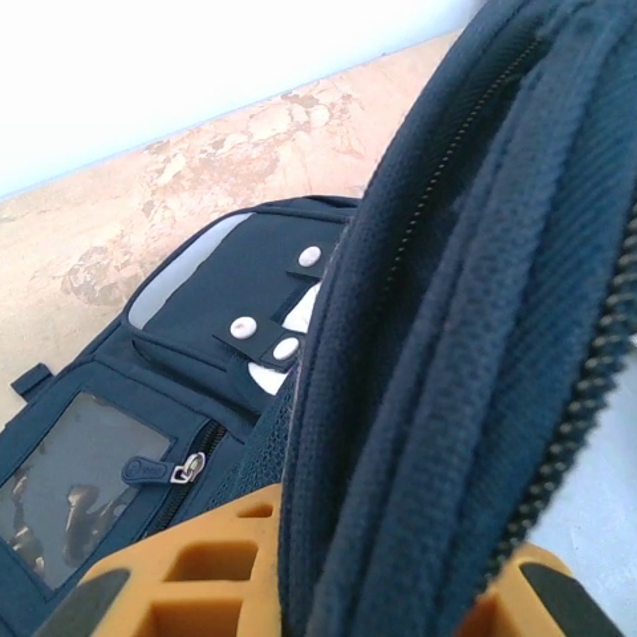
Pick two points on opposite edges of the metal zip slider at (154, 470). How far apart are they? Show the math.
Physical size ~ 4.3 cm
Edge pixels: (122, 473), (203, 467)
Size in pixels = sqrt((203 - 122)**2 + (473 - 467)**2) = 81 px
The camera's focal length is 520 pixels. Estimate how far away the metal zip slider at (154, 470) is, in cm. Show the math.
Depth = focal length * physical size / size in pixels = 520 * 4.3 / 81 = 27.6 cm
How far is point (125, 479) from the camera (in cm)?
26.9
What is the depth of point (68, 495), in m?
0.27
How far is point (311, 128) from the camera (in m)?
0.57
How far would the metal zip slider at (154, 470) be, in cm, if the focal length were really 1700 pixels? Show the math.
Depth = focal length * physical size / size in pixels = 1700 * 4.3 / 81 = 90.2 cm
